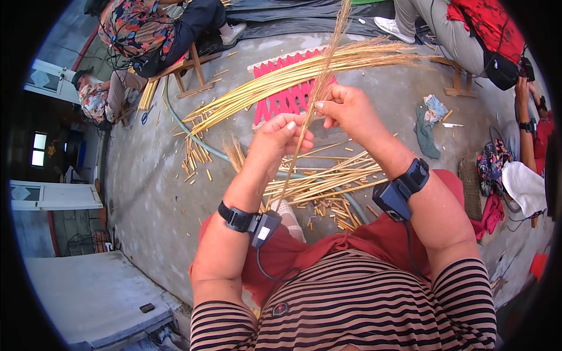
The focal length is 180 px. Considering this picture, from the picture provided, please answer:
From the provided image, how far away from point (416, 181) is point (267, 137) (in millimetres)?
228

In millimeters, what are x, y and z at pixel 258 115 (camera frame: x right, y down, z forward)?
(-78, -173, 495)

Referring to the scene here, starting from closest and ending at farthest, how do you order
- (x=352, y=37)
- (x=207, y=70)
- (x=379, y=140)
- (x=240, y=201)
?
1. (x=379, y=140)
2. (x=240, y=201)
3. (x=352, y=37)
4. (x=207, y=70)

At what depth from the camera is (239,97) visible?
1.745 ft

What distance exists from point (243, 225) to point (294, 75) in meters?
0.424

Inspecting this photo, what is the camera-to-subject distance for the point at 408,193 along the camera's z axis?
0.691ft

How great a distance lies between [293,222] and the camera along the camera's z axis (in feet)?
2.240

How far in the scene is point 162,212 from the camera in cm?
98.3

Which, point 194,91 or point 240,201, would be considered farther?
point 194,91

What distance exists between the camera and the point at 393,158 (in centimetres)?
20.7

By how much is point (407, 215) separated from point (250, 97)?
51.4 centimetres

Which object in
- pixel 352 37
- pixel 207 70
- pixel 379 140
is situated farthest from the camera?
pixel 207 70

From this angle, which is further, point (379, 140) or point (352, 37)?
point (352, 37)

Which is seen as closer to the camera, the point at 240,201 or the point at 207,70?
the point at 240,201

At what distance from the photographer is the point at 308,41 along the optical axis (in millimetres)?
765

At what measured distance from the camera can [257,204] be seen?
296 millimetres

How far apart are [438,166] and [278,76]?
73.4 centimetres

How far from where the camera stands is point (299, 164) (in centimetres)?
74.3

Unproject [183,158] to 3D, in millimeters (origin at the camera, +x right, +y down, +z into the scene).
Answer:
(-608, -100, 944)

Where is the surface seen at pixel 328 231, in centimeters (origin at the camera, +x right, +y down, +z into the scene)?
(17.8, 23.0, 70.6)

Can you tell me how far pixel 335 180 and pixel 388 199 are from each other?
0.491m

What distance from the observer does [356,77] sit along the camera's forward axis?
2.285 ft

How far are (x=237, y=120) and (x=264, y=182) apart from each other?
65.3 cm
